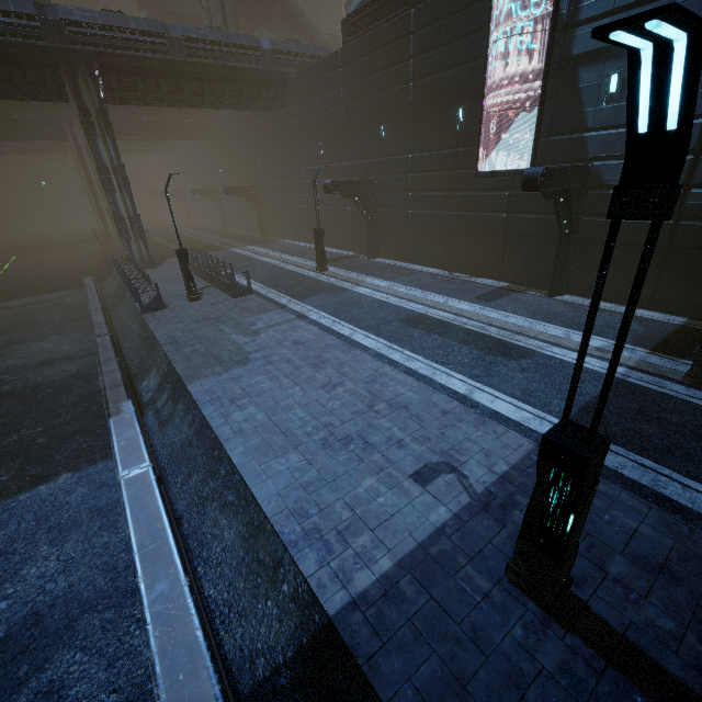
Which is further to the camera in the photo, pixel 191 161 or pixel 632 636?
pixel 191 161

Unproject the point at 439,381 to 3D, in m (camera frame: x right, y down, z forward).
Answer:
(2.36, 0.81, 9.39)

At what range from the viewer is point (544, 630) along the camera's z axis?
4.23 meters

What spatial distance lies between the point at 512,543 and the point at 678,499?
2998 mm

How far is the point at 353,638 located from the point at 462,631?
1.32 metres

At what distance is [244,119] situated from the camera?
33.3 metres

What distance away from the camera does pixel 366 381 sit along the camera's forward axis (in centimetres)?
962

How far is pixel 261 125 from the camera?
31.0 meters

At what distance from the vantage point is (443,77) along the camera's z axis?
1623 cm

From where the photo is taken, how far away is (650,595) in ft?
14.8

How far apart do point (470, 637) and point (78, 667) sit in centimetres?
557

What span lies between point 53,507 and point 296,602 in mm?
6403

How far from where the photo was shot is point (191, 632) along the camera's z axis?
4.75m

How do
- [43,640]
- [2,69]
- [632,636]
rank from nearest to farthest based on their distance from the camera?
1. [632,636]
2. [43,640]
3. [2,69]

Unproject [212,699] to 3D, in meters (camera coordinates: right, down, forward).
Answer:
(-1.63, 4.09, 4.12)

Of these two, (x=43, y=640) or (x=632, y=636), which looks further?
(x=43, y=640)

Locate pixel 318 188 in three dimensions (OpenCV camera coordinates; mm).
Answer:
(-2485, -12508, 26953)

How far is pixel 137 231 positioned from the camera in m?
23.9

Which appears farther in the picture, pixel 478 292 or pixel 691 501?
pixel 478 292

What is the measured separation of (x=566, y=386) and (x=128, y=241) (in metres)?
26.8

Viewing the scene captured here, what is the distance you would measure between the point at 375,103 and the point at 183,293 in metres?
15.1

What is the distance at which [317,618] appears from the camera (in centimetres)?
470

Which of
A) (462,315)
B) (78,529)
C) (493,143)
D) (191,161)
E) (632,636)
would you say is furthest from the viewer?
(191,161)
